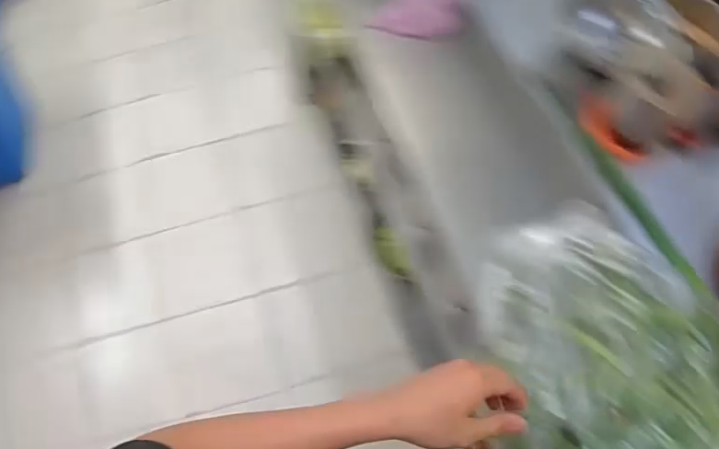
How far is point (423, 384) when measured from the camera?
48.2 cm

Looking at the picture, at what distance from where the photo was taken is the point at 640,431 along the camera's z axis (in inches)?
21.47

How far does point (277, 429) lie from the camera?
1.464ft

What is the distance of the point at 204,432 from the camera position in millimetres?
426

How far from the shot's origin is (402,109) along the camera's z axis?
3.195 ft

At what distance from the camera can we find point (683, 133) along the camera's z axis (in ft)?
2.936

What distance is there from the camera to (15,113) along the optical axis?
1540 millimetres

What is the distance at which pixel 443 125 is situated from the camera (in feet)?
3.022

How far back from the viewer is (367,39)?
1.094 meters
